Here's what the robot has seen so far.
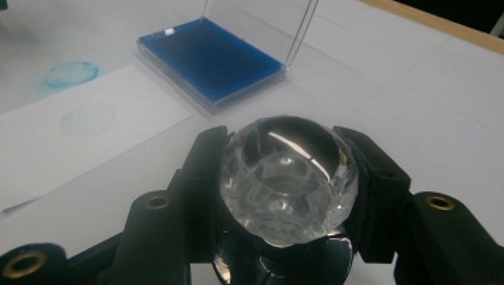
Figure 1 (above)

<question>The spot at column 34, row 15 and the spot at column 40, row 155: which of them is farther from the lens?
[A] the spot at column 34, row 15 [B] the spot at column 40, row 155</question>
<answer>A</answer>
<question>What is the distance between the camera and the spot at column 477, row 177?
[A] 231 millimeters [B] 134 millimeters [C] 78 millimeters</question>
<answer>A</answer>
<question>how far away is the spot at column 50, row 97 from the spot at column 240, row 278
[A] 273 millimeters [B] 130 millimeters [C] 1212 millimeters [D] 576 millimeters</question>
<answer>A</answer>
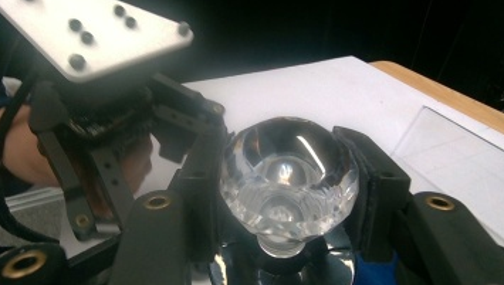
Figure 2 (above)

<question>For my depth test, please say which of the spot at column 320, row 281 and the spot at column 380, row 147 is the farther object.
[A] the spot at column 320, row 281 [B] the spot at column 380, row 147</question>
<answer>B</answer>
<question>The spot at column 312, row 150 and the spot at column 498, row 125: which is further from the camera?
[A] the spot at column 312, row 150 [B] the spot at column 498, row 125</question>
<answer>B</answer>
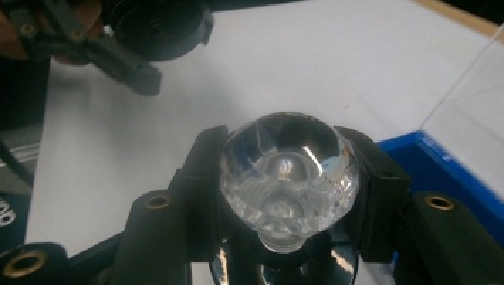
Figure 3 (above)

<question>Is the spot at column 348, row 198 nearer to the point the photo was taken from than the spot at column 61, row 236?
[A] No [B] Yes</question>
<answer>B</answer>
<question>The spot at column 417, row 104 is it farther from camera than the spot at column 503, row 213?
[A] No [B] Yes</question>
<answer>B</answer>
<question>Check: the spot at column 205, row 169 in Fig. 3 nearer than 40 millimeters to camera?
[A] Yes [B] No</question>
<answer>B</answer>
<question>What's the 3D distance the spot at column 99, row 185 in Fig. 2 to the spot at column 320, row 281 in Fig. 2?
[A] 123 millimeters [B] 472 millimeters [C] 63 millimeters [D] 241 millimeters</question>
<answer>A</answer>
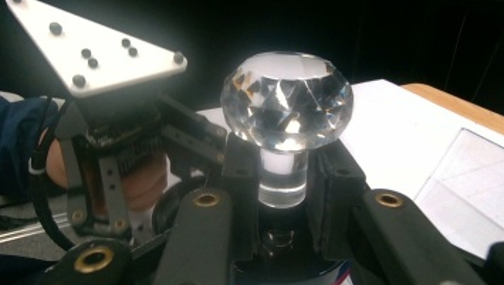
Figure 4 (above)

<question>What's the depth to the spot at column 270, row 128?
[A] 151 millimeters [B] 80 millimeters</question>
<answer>B</answer>
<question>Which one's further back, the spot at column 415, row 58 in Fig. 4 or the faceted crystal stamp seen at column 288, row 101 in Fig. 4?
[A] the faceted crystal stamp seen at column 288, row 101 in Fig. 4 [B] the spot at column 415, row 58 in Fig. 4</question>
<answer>B</answer>
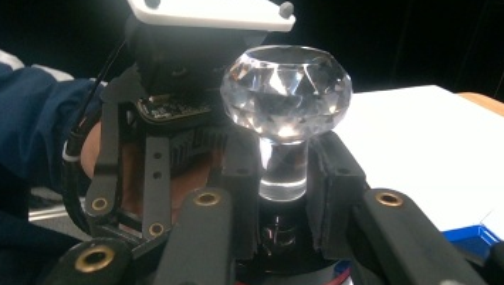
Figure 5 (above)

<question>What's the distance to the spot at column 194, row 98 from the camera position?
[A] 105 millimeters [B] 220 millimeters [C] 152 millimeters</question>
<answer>C</answer>
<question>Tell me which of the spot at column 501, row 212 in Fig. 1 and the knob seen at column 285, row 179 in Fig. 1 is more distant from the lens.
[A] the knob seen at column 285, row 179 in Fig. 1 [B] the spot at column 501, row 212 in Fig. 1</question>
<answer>B</answer>
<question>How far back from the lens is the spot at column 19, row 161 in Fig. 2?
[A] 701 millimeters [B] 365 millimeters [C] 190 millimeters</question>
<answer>C</answer>
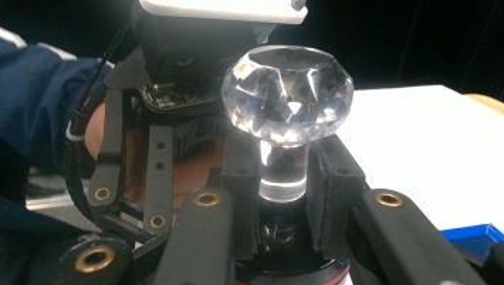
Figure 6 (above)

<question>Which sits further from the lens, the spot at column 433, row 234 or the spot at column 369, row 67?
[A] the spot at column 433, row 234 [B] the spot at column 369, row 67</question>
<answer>B</answer>
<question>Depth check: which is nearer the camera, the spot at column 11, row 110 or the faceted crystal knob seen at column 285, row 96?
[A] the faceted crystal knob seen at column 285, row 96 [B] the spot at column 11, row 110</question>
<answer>A</answer>
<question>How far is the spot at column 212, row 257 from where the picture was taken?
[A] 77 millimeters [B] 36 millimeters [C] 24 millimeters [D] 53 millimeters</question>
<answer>D</answer>
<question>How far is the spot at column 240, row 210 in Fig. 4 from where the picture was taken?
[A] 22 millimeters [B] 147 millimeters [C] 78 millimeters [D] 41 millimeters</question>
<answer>C</answer>
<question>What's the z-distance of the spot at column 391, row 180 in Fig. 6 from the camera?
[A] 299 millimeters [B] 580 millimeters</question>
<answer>A</answer>
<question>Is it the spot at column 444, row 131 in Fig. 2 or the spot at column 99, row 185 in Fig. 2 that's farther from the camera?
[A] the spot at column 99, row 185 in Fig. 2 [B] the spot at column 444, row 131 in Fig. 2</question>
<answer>B</answer>
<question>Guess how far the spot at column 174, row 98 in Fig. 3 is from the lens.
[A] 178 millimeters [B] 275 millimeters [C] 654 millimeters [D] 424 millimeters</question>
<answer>B</answer>
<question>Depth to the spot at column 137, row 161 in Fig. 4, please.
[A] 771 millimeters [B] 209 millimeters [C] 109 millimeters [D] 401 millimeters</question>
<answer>B</answer>
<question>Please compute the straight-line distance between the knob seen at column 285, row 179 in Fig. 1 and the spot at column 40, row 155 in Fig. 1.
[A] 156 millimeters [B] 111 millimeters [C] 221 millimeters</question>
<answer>C</answer>
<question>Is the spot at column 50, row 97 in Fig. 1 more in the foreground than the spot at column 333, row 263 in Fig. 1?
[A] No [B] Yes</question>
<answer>A</answer>
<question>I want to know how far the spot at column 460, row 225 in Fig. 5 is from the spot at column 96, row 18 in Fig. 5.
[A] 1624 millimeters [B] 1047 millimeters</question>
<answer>B</answer>
